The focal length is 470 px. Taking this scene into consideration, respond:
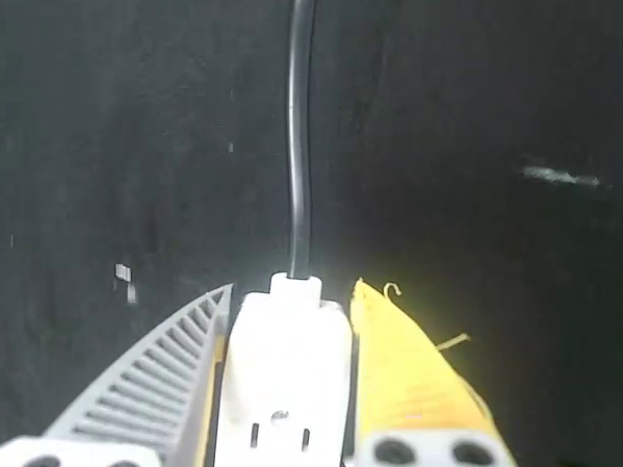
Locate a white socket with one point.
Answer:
(289, 380)

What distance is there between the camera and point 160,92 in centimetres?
18.5

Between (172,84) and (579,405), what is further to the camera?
(579,405)

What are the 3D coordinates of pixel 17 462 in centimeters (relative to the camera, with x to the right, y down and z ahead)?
(-4.3, 3.3, 6.8)

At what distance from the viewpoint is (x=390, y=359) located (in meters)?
0.101

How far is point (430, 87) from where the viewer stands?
187mm

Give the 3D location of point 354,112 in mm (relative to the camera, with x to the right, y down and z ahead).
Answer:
(17, -48, 188)

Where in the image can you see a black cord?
(300, 140)

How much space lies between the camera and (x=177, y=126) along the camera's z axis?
18.6 cm

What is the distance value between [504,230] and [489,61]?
0.067m

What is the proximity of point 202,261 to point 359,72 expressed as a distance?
0.098m

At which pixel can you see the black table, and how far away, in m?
(514, 89), 0.188 m

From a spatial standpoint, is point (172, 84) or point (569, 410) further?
point (569, 410)

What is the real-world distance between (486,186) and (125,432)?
0.527ft

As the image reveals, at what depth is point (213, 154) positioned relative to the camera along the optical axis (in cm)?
18.8

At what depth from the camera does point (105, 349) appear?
195 millimetres

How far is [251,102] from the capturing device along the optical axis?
18.6 cm

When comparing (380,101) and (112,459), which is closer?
(112,459)

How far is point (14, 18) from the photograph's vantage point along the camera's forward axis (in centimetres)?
18.0

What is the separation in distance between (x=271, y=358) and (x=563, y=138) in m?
0.149
